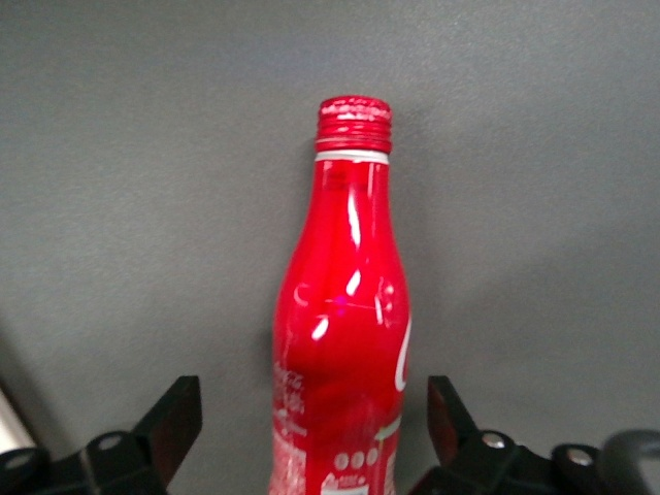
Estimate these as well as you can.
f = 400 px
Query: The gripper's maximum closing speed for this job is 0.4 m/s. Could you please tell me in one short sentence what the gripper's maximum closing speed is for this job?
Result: The gripper's maximum closing speed is 0.4 m/s.
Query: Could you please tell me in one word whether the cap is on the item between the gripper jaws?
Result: Yes
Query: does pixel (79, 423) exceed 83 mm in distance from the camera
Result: yes
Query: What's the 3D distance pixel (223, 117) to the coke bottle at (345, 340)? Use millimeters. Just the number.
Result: 109
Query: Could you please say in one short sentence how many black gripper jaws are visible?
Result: There are two black gripper jaws visible.
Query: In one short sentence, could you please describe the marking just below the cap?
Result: There is a white band running around the neck just below the cap.
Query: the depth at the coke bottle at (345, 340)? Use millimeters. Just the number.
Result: 128
